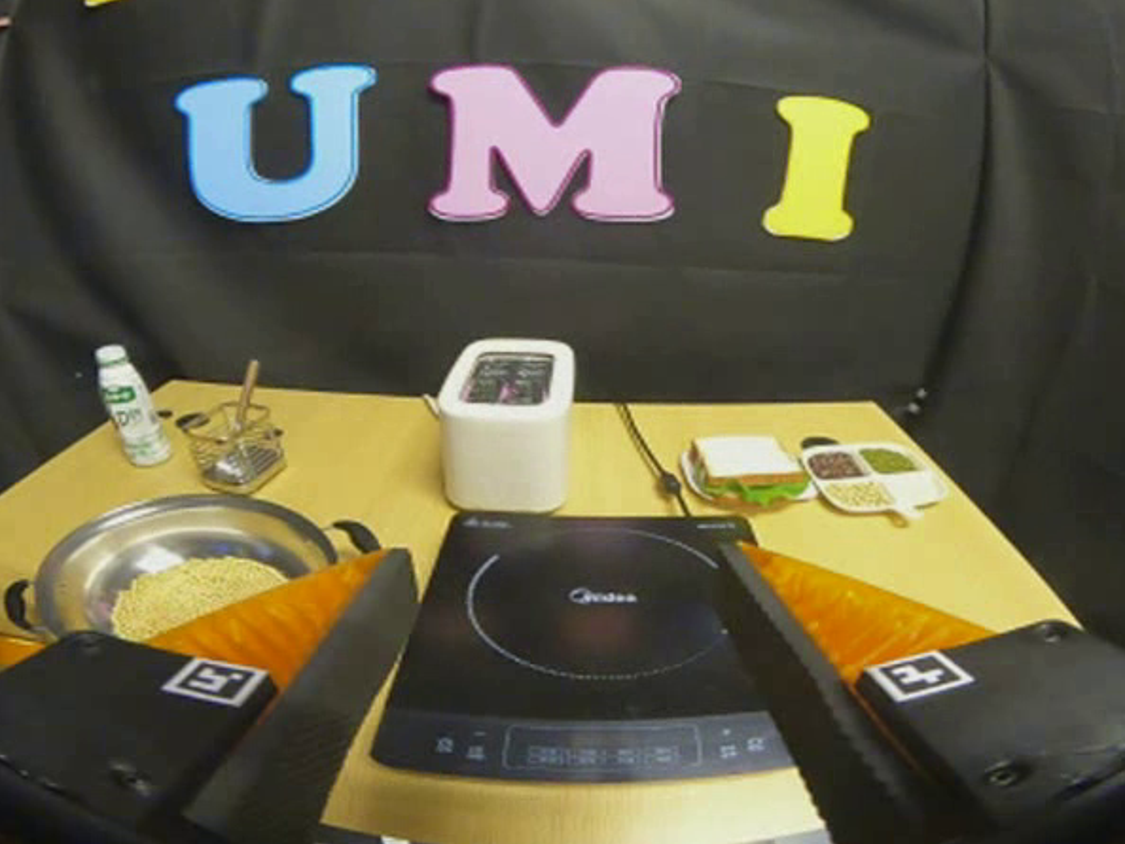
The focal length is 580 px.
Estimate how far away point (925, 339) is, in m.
0.916
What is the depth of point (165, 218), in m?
0.756
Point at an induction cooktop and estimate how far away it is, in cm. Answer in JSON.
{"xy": [572, 678], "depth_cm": 32.1}
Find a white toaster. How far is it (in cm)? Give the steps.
Pixel: (506, 398)
Edge pixels: (442, 421), (569, 428)
Size in the image = √((569 − 442)² + (428 − 421)²) = 127 px
Actual size ≈ 11.7 cm
Depth = focal length × actual size ÷ size in the image = 580 × 11.7 ÷ 127 = 53.4 cm
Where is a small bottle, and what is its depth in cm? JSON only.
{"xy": [118, 379], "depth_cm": 53.5}
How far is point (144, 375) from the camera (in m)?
0.861
